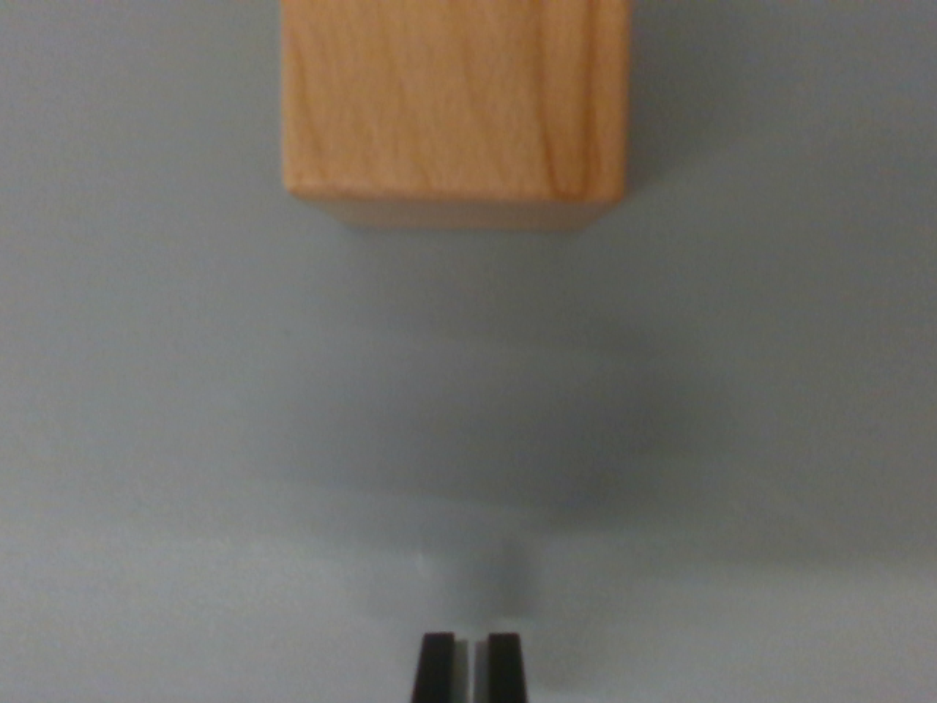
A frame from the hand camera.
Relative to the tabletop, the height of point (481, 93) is 44 millimetres.
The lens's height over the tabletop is 158 millimetres.
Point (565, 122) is 44 millimetres above the tabletop.
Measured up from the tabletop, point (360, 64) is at 44 millimetres.
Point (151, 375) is 0 millimetres above the tabletop.
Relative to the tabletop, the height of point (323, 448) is 0 millimetres.
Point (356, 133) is 44 millimetres above the tabletop.
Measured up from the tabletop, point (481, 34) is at 44 millimetres.
